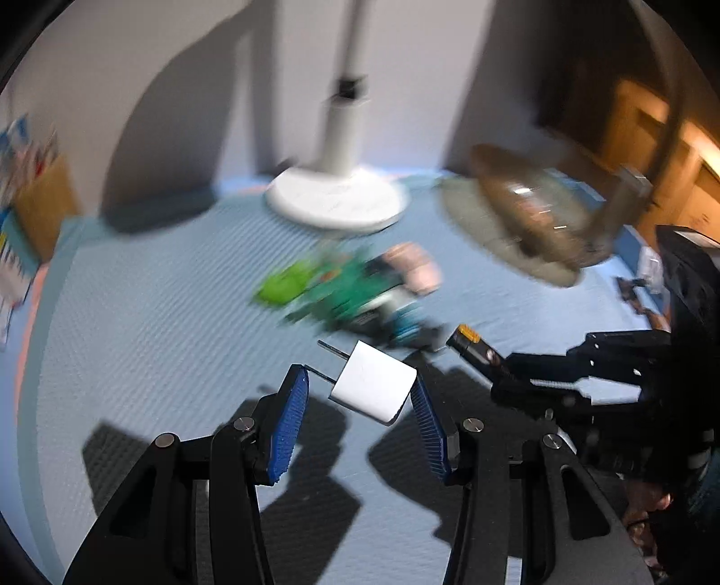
Judging from the image, how far is the point at (338,358) from the point at (321,192)? [cm] Just the number.
19.5
Camera distance of the point at (321,192)? [cm] Just the number.
29.3
Pick the farther one: the point at (363,288) or the point at (341,96).
point at (341,96)
i need the depth for the point at (185,257)
[cm] Just the number.
21.8
As seen in the photo, which lies farther from the camera: the point at (312,516) or the point at (272,123)?
point at (272,123)
How long would a straight line from the point at (272,123) to the point at (185,257) be? [cm] Just the number.
21.6
The point at (338,358) is how far from the camera? [cm] Just the number.
18.6
